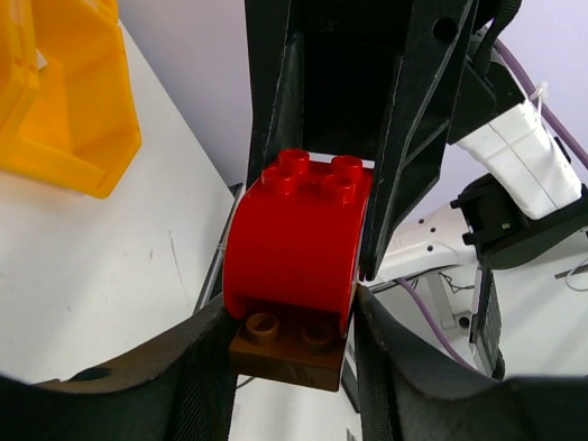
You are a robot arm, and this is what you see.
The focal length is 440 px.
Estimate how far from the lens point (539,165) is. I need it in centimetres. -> 36.9 centimetres.
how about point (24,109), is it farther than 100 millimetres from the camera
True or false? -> True.
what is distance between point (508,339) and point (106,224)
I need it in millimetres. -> 939 millimetres.
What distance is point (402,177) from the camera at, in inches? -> 6.7 inches.
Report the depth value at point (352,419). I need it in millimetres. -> 962 millimetres.
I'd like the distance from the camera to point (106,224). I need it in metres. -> 0.464 metres.
